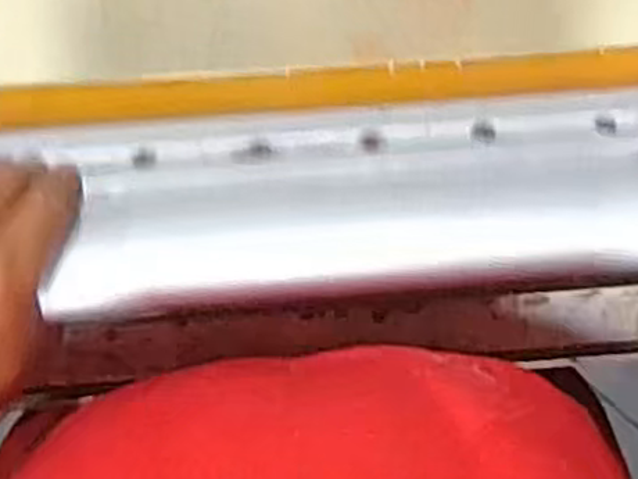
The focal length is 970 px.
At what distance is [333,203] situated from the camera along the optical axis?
402 millimetres

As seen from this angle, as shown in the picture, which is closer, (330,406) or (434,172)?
(330,406)

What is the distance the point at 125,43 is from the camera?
45.7 centimetres

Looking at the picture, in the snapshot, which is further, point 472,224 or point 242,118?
point 242,118

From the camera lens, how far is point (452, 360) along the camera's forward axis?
0.41 metres

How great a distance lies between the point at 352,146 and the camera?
1.370 feet

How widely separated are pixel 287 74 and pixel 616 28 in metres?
0.16

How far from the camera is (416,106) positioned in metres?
0.44

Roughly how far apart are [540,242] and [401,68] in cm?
11.6

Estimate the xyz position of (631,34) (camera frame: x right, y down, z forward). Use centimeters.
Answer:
(15.2, -10.0, 46.5)

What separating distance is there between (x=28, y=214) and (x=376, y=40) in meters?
0.18

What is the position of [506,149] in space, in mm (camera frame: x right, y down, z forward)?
(81, -39, 414)

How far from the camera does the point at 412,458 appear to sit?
0.32 m

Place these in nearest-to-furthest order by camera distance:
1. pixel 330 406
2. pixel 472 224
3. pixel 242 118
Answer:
pixel 330 406 < pixel 472 224 < pixel 242 118

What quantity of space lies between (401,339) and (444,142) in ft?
0.30

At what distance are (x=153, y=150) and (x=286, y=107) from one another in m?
0.07

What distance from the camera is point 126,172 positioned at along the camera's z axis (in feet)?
1.33

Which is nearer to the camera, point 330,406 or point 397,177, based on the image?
point 330,406

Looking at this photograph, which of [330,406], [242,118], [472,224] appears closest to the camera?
[330,406]

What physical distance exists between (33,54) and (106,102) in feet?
0.13

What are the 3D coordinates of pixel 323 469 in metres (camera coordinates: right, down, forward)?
(0.002, 0.075, 0.319)

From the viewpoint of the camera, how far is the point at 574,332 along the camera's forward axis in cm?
44.1

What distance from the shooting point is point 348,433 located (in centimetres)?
33.7
